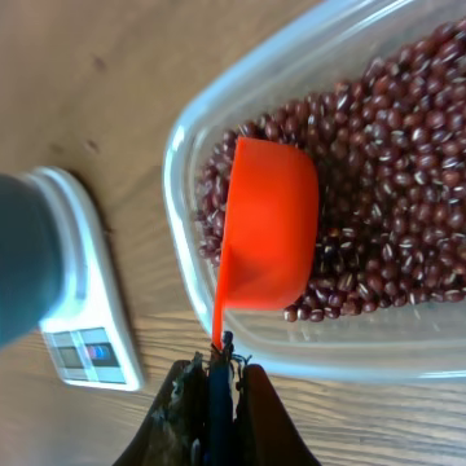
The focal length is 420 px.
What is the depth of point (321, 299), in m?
0.176
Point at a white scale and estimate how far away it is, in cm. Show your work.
Location: (84, 329)
Edge pixels: (41, 167), (100, 387)
Size in the image = sqrt((100 - 41)^2 + (387 - 167)^2) = 228 px
Physical size: about 21.8 cm
Distance = focal length * physical size / size in the image = 420 * 21.8 / 228 = 40.2 cm
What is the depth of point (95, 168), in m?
0.380
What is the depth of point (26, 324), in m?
0.347
